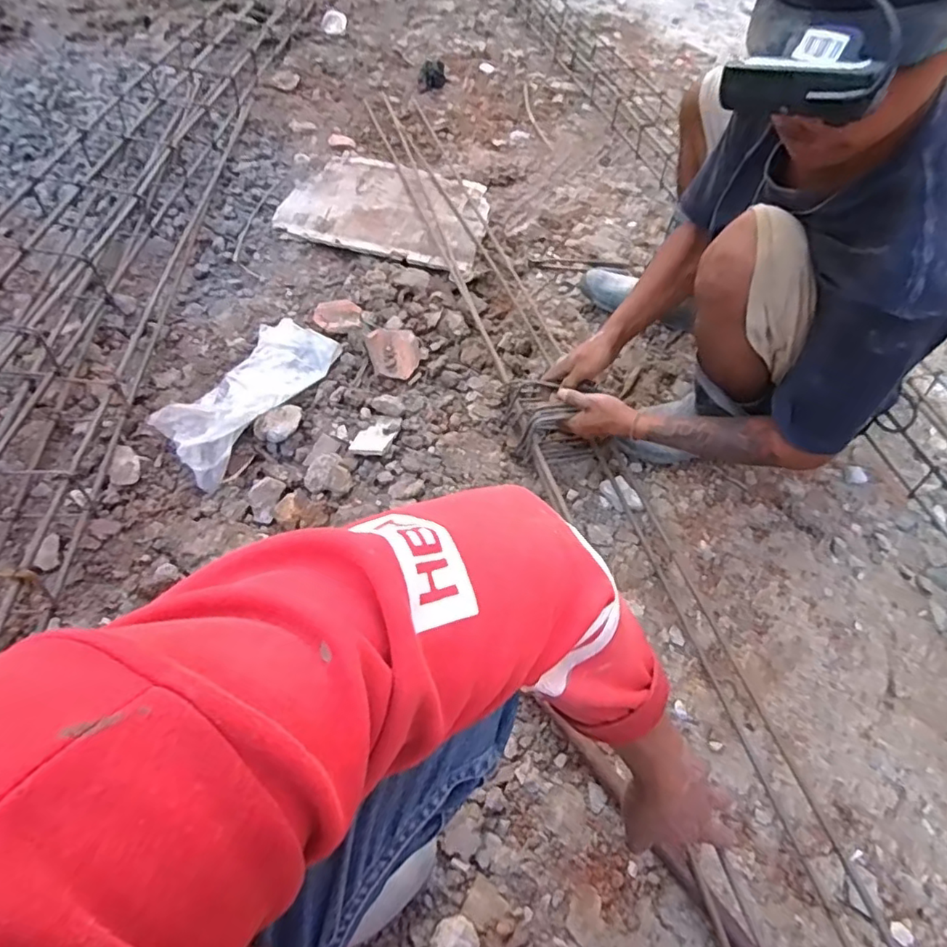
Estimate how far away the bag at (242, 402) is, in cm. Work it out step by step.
Endpoints: (195, 482), (336, 341)
Actual span ≈ 34.1 cm
Apparent span = √((336 − 195)² + (482 − 341)²) = 199 px
Focal length ≈ 580 px
Depth = focal length × actual span ÷ apparent span = 580 × 34.1 ÷ 199 = 99.4 cm
